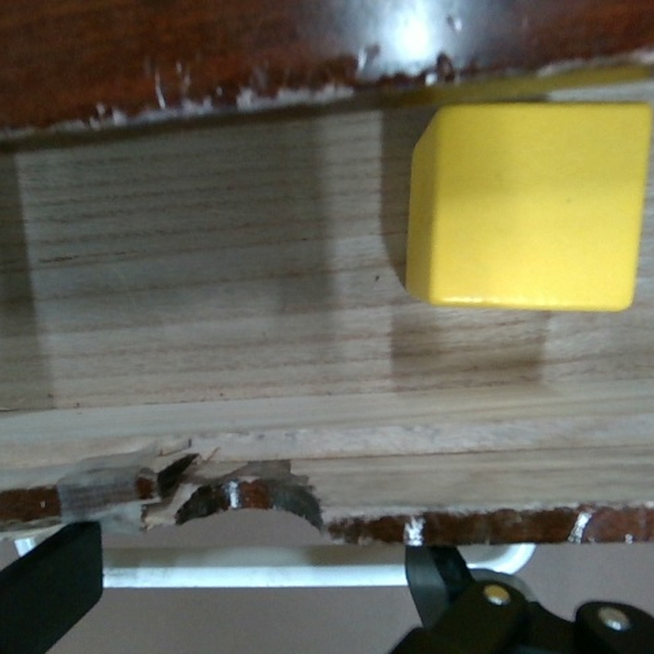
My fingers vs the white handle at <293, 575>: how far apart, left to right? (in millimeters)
Right 14 mm

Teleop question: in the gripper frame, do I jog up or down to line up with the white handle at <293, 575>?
Down

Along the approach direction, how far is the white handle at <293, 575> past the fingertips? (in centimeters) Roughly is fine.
Roughly 2 cm

